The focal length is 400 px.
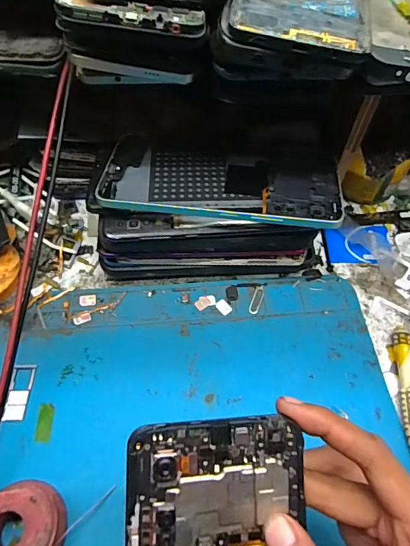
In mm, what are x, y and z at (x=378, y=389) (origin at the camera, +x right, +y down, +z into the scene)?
(128, 85, 299)

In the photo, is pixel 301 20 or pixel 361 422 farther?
pixel 361 422

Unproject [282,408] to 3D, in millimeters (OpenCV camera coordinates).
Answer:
(34, 60, 182)

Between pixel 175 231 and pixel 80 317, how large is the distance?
0.352ft

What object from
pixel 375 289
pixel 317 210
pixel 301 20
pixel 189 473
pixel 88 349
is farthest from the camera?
pixel 375 289

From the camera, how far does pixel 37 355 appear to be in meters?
0.306

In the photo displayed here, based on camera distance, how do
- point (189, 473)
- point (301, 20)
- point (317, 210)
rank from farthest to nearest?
point (317, 210) > point (301, 20) > point (189, 473)

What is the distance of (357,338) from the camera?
1.047 ft

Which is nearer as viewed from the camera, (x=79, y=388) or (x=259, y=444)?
(x=259, y=444)

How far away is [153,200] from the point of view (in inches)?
11.06

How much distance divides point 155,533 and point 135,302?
18.5 cm

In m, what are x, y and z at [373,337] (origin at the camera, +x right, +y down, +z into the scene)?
(0.134, 0.051, 0.321)

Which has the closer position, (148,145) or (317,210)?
(317,210)

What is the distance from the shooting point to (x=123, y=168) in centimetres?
29.8

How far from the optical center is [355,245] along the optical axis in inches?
14.18

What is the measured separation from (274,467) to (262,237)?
15.7cm

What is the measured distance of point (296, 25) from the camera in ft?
0.634

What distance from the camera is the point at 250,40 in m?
0.193

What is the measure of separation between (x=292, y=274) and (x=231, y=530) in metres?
0.216

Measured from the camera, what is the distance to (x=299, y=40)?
0.190 m

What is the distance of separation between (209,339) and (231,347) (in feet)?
0.059

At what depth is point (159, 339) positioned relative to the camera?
1.030 ft

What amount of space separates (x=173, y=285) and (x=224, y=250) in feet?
0.198
